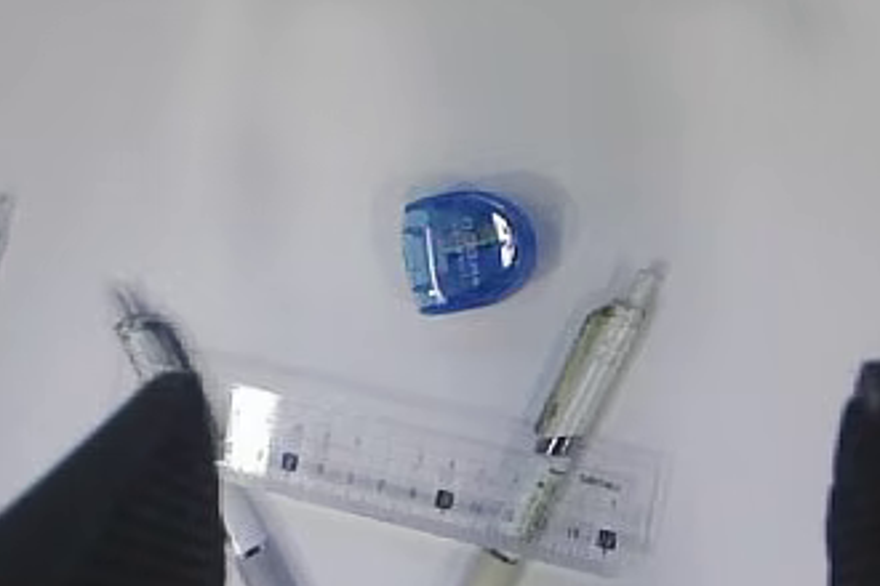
What gripper opening do I need for the blue sharpener? In cm, please. Tell me briefly.
Answer: I'd put it at 4.3 centimetres.
camera to the blue sharpener distance pls
In cm, please. Tell me briefly.
Answer: The blue sharpener sits about 39.9 centimetres away.
